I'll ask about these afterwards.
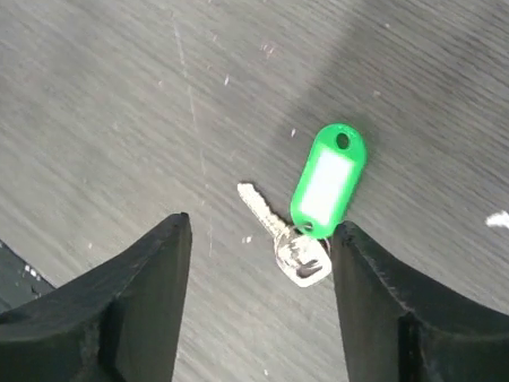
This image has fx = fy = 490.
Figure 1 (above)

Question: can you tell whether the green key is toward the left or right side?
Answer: right

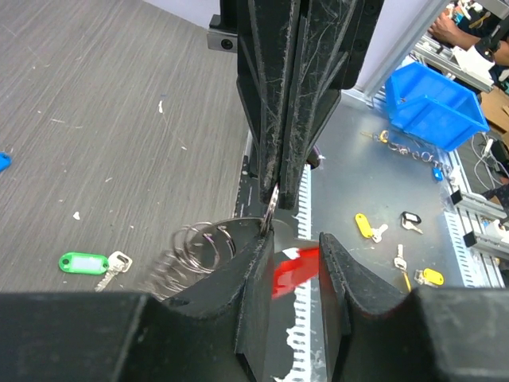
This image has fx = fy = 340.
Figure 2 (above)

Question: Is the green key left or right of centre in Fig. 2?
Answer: left

